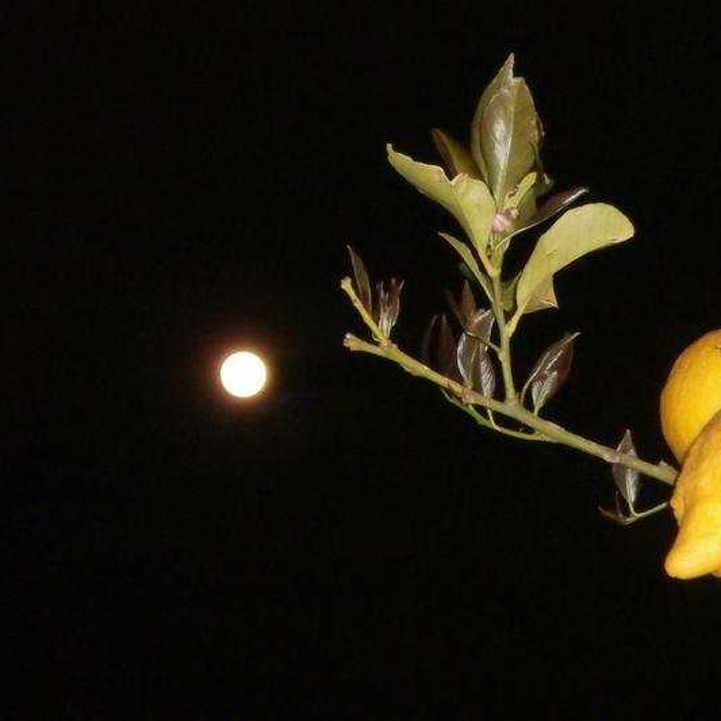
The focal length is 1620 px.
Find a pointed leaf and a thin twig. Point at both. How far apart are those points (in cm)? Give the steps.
Pointed leaf: at (505, 131), depth ≈ 58.5 cm
Thin twig: at (662, 467), depth ≈ 59.9 cm
Offset across the image ≈ 13.6 cm
Depth offset = 59.9 - 58.5 = 1.4 cm
Straight-line distance = √(offset across the image² + depth offset²) = √(13.6² + 1.4²) = 13.7 cm
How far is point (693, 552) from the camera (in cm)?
52.0
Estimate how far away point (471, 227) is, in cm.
58.9
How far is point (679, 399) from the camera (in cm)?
61.0
